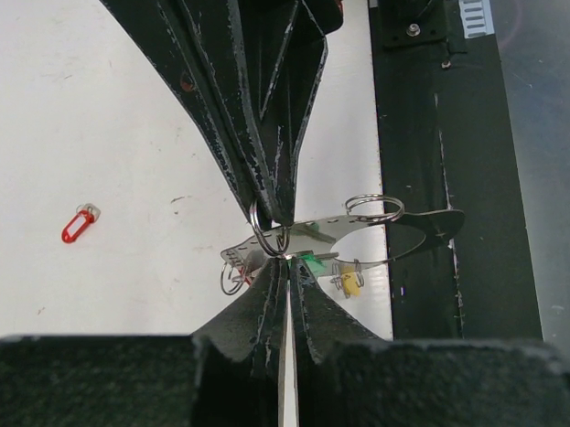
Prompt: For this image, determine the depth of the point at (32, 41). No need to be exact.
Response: 60 centimeters

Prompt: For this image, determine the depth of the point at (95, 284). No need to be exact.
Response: 47 centimeters

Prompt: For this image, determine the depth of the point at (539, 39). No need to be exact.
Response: 41 centimeters

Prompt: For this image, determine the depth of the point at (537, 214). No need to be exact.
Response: 36 centimeters

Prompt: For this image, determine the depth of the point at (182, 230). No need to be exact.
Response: 45 centimeters

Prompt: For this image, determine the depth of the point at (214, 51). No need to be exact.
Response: 12 centimeters

